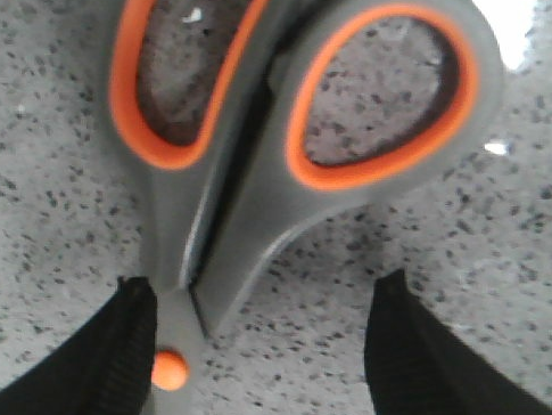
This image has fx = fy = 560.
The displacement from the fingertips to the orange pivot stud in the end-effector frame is 0.9 inches to the left, 0.9 inches down and 0.5 inches forward.
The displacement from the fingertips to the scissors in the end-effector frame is 0.1 inches to the left, 1.7 inches up and 0.4 inches forward.
